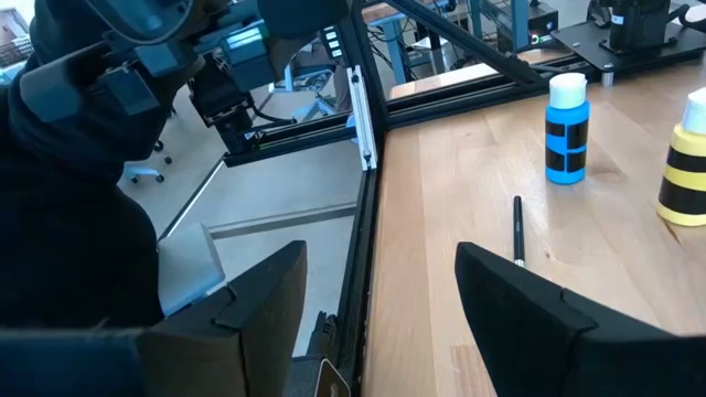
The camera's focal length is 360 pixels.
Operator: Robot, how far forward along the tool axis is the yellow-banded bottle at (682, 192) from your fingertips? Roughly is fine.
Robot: ~14 cm
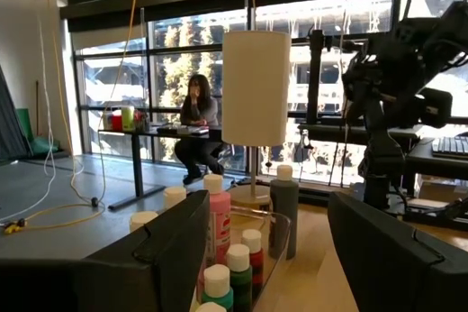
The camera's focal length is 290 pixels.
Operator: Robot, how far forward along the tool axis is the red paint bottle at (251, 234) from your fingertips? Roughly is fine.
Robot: ~23 cm
